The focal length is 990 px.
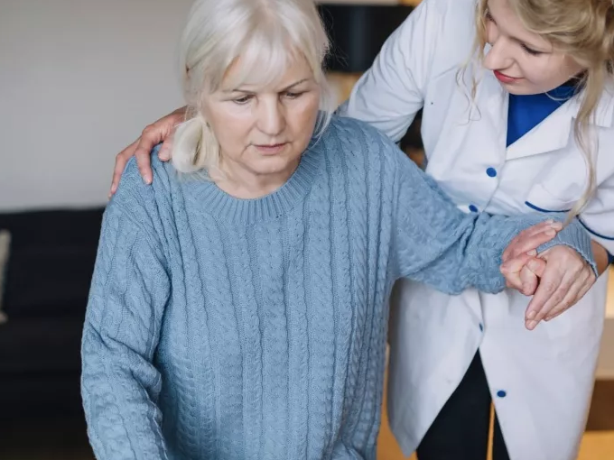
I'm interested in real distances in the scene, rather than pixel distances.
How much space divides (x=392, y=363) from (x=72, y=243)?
2301 mm

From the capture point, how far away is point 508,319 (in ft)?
6.08

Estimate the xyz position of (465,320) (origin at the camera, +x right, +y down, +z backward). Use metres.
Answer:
(0.29, 0.17, -1.85)

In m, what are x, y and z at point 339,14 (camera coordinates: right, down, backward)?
(0.14, -0.93, -4.26)

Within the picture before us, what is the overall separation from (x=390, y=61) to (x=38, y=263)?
7.98 ft

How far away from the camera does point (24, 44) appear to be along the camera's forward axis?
4.22m

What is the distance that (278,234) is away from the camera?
146 centimetres

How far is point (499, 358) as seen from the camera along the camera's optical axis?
1857 mm

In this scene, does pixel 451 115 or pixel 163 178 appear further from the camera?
pixel 451 115

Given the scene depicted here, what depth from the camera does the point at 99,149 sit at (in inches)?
171

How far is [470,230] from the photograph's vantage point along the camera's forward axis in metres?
1.70

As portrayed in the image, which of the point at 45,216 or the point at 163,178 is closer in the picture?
the point at 163,178

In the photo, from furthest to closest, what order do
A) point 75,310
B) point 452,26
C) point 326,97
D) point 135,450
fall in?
point 75,310 → point 452,26 → point 326,97 → point 135,450

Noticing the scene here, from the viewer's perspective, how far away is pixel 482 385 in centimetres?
189

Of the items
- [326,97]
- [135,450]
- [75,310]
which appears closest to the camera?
[135,450]

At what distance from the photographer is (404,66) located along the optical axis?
181 cm

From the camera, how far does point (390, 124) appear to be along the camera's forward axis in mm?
1856

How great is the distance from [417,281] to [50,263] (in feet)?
7.66

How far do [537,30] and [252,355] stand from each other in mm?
622

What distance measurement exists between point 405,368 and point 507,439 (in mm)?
229

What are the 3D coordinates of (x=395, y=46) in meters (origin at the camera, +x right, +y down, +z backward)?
(0.16, -0.34, -1.83)

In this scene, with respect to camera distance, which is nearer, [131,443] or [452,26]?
[131,443]

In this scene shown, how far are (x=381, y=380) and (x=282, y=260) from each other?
0.32 m
